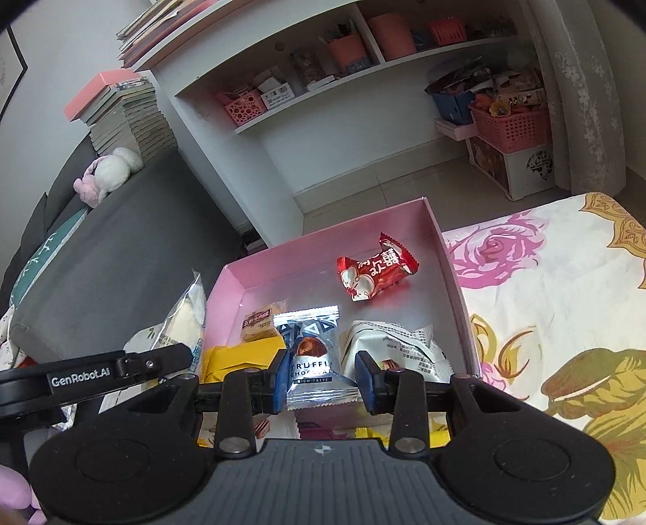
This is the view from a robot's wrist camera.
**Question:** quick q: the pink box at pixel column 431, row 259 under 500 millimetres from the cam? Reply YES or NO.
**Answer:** YES

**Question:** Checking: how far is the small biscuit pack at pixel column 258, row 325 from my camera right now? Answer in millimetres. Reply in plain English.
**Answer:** Roughly 284 millimetres.

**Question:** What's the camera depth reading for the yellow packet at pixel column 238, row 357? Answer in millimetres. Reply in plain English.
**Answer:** Estimated at 234 millimetres.

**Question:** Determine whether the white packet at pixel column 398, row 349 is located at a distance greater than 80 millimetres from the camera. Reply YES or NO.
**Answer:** YES

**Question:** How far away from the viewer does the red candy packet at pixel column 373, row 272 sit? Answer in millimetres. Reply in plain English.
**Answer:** The camera is 257 millimetres from the red candy packet at pixel column 373, row 272.

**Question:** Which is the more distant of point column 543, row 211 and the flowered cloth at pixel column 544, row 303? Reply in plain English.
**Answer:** Point column 543, row 211 lies farther out.

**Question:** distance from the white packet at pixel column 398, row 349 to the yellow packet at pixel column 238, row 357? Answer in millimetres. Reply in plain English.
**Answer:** My estimate is 131 millimetres.

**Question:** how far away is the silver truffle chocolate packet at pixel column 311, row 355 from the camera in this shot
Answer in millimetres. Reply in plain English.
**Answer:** About 134 millimetres.

